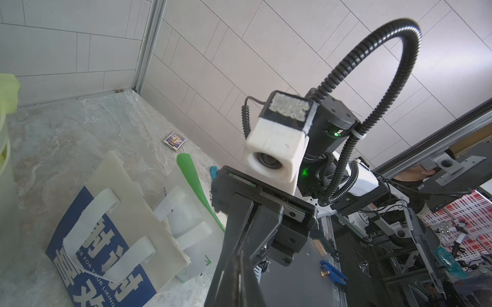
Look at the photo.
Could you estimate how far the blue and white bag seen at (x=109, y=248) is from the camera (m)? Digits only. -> 0.274
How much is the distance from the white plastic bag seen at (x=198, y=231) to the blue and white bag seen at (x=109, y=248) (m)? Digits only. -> 0.143
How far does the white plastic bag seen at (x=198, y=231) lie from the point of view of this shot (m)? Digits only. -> 0.337
